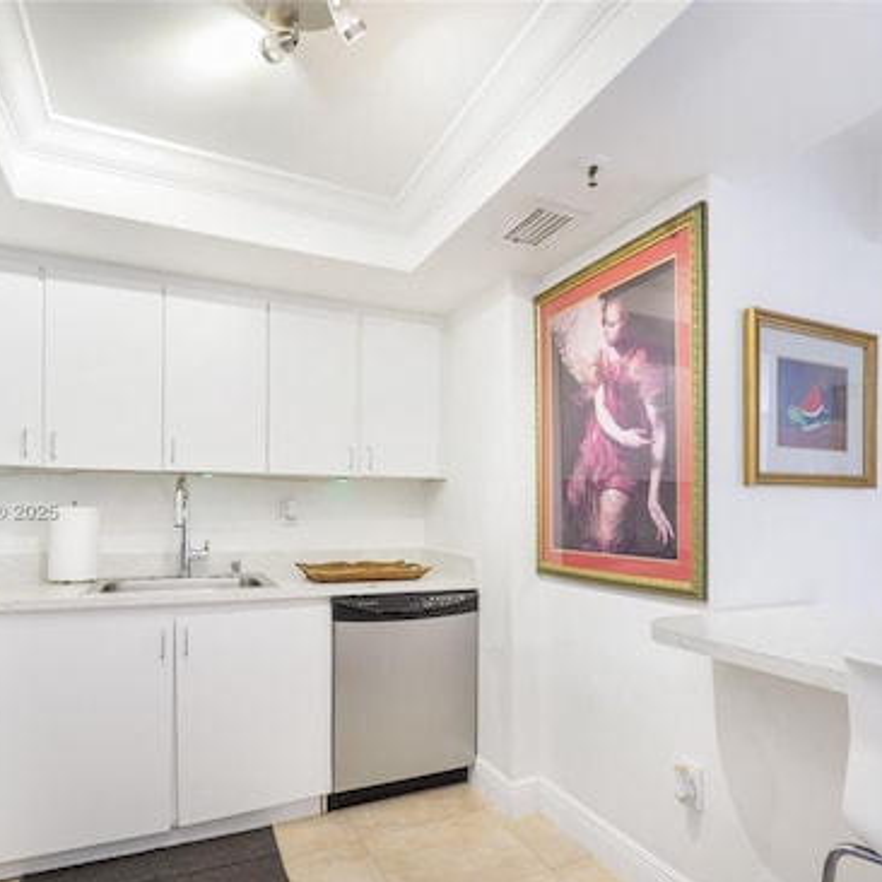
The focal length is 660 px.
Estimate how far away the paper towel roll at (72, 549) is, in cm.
258.4
